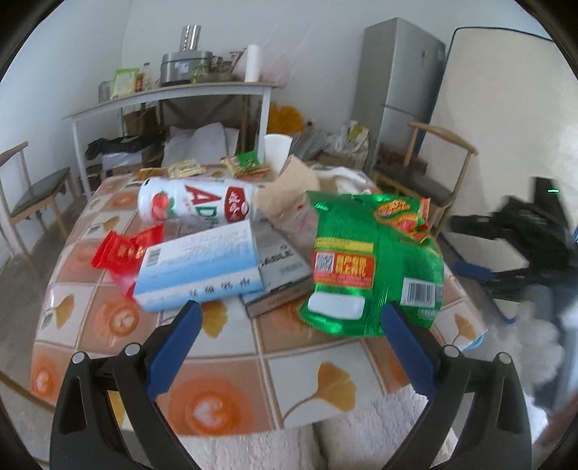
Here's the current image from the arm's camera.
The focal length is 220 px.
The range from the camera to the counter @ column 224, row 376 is 0.159 metres.
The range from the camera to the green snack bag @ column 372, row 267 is 0.182 metres.
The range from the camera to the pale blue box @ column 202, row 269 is 0.190 metres.
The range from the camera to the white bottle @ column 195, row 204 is 0.257 metres.
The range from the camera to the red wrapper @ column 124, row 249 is 0.237 metres.
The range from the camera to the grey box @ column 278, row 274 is 0.218 metres.
